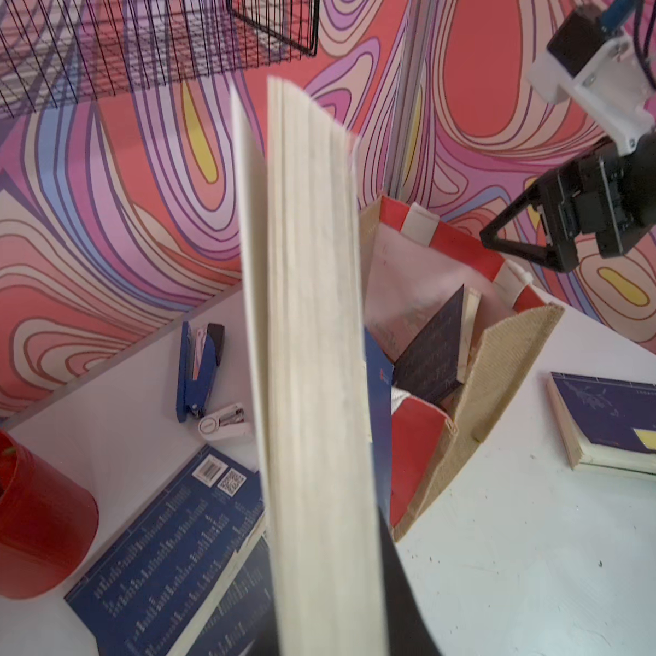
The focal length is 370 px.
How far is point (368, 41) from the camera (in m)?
0.648
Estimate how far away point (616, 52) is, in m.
0.237
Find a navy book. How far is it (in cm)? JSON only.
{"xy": [140, 593], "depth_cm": 35.2}
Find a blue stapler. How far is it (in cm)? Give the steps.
Pixel: (201, 343)
Endpoints: (196, 418), (203, 328)
Apparent size = √((203 - 196)² + (418 - 328)²) = 90 px
Real size ≈ 13.8 cm
Depth = focal length × real size / apparent size = 370 × 13.8 / 90 = 56.7 cm
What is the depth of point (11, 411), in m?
0.513
